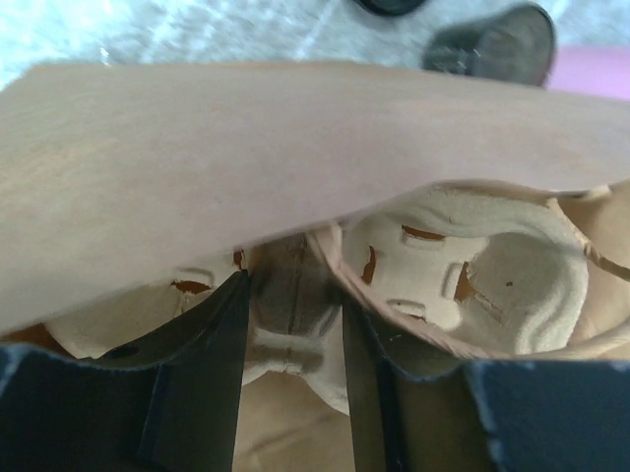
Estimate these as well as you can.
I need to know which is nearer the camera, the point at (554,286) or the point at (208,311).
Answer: The point at (208,311), it seems.
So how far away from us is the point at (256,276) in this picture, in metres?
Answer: Estimated at 0.145 m.
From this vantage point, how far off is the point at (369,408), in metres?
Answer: That's 0.079 m.
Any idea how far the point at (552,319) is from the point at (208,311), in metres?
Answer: Close to 0.133 m.
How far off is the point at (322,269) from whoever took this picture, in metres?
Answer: Somewhere near 0.142 m.
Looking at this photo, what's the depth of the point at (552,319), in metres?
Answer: Depth: 0.152 m.
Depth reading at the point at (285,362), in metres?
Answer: Depth: 0.155 m.
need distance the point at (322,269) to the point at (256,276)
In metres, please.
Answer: Just about 0.025 m.
